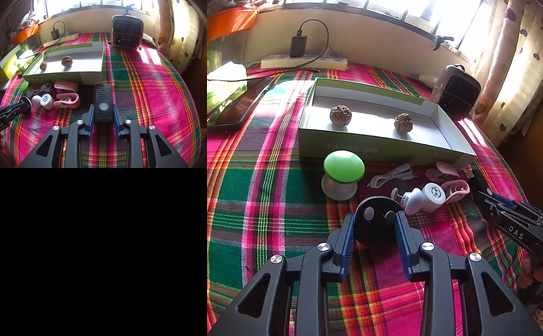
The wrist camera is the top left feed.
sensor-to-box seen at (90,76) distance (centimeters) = 14
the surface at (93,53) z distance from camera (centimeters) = 24
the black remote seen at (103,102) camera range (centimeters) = 11
